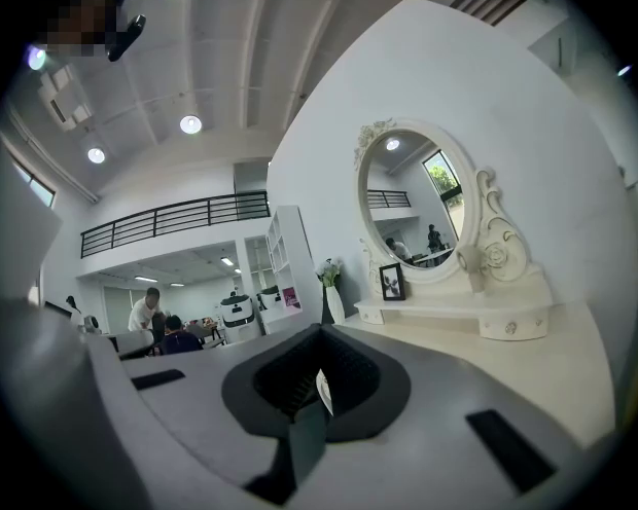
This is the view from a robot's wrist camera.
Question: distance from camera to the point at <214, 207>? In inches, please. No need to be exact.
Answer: 146 inches

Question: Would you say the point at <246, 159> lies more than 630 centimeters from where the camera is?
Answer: no

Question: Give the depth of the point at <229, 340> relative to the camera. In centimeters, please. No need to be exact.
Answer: 225 centimeters

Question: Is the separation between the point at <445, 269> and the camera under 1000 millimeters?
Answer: yes

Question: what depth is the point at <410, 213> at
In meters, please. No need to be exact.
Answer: 0.57 meters

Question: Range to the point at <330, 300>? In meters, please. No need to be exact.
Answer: 0.84 meters

